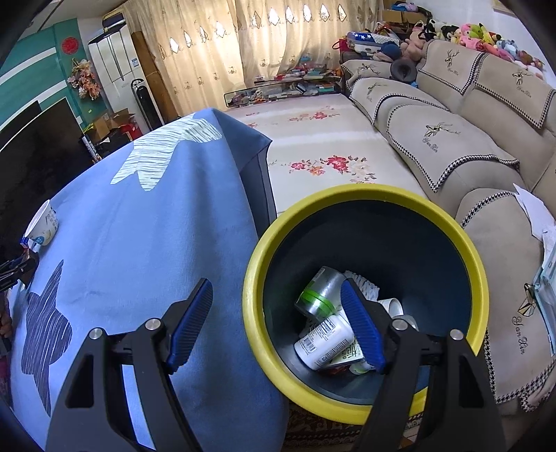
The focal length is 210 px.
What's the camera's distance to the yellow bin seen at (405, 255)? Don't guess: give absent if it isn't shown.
0.241 m
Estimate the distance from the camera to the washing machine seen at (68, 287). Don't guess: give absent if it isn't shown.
absent
